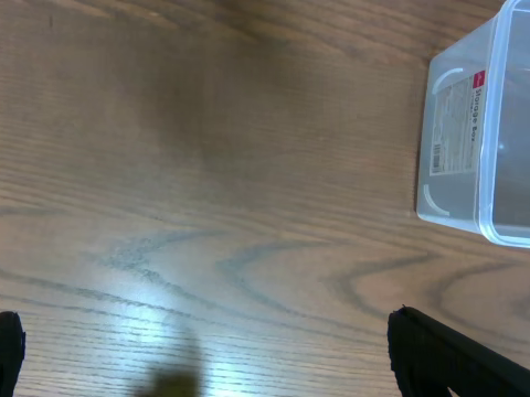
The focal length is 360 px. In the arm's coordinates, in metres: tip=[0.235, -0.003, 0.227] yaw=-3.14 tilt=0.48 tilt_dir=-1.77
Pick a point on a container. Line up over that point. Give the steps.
Container: at (494, 156)
Where the gripper would land: (189, 237)
Offset right in the picture ≈ 0.210 m
Offset up in the picture ≈ 0.068 m
Picture right, in the arm's axes = (cos(yaw), sin(yaw)) = (cos(-3.14), sin(-3.14)) = (-1.000, -0.002)
Picture up, in the arm's axes = (-sin(yaw), cos(yaw)) = (0.002, -1.000)
Move = offset right × picture right + offset up × picture up = 0.210 × (-1.000, -0.002) + 0.068 × (0.002, -1.000) = (-0.210, -0.068) m
New position = tip + move = (0.235, -0.003) + (-0.210, -0.068) = (0.025, -0.071) m
Length of the move = √((-0.210)² + (-0.068)²) = 0.221 m
Lined up to begin with (within 0.02 m)? 0.221 ≥ 0.02, so no
